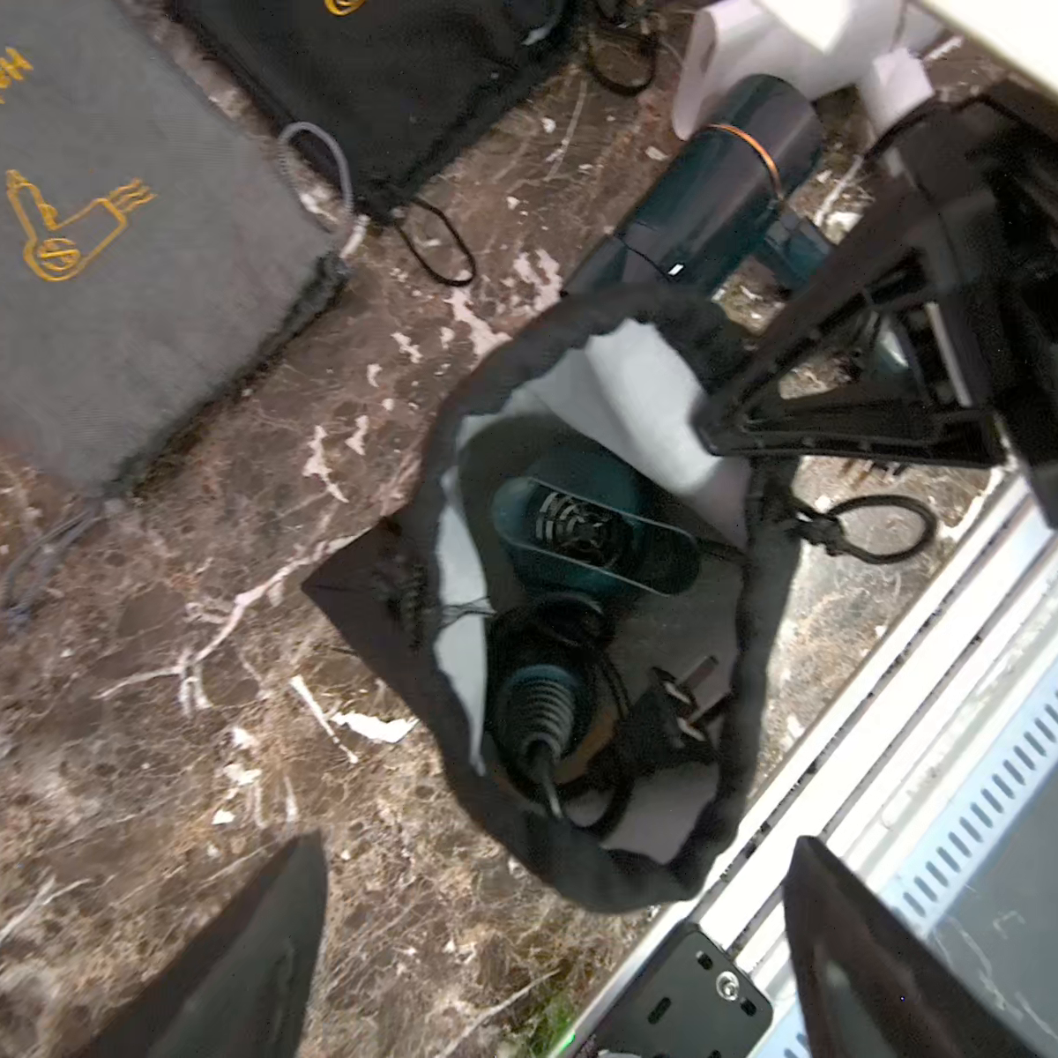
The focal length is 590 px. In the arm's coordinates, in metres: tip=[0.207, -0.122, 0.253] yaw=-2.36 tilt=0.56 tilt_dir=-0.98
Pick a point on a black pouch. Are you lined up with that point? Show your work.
Black pouch: pixel (643, 346)
Going straight down, the gripper lands at: (499, 658)
Gap right in the image: about 0.034 m
Gap up in the image: about 0.102 m
Image right, in the arm's axes = (cos(yaw), sin(yaw)) = (cos(-2.36), sin(-2.36)) = (-0.710, -0.704)
Image up, in the arm's axes = (-sin(yaw), cos(yaw)) = (0.704, -0.710)
Move = gap right * image right + gap up * image up = 0.034 * (-0.710, -0.704) + 0.102 * (0.704, -0.710) = (0.048, -0.096) m
Goal = tip + move = (0.207, -0.122) + (0.048, -0.096) = (0.255, -0.218) m
Length of the move = sqrt(0.048^2 + (-0.096)^2) = 0.107 m
Lined up (within 0.02 m)? 0.107 >= 0.02, so no
